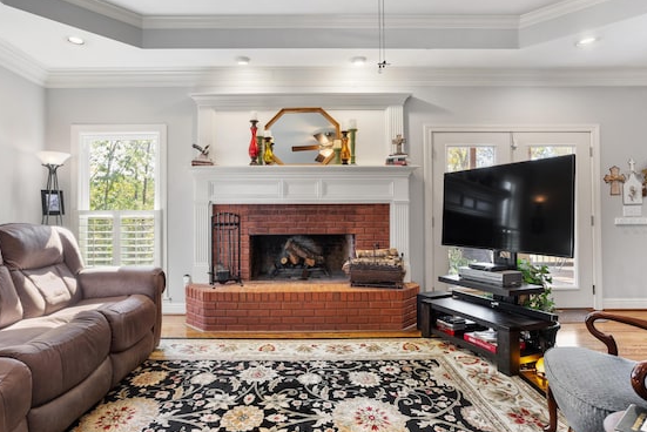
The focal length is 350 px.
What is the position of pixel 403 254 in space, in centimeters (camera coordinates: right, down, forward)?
(83, 40, 377)

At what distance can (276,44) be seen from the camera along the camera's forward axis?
3193 millimetres

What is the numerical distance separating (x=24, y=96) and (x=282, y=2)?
2.75m

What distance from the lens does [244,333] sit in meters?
3.20

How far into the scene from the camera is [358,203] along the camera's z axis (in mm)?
3782

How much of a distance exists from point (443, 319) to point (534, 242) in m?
0.98

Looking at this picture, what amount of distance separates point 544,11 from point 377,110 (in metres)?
1.65

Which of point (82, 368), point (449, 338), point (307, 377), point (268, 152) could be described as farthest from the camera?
point (268, 152)

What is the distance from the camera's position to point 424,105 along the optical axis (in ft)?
12.7

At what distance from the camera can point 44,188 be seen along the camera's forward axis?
364 cm

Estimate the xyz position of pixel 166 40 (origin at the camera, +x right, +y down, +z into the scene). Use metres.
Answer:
(-1.45, -1.61, 3.12)

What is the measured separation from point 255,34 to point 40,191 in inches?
110

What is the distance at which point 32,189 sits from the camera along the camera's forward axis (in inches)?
137

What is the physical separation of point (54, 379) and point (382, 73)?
12.2 ft

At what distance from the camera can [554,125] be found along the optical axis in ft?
13.0

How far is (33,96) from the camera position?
11.4ft

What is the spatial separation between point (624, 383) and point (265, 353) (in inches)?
82.9

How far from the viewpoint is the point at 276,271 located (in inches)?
156

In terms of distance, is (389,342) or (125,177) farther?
(125,177)

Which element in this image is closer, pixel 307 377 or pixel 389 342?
pixel 307 377

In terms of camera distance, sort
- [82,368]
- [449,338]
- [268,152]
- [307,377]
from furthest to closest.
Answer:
1. [268,152]
2. [449,338]
3. [307,377]
4. [82,368]

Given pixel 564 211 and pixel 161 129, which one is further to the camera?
pixel 161 129

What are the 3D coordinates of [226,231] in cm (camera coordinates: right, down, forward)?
(-105, 17, 373)
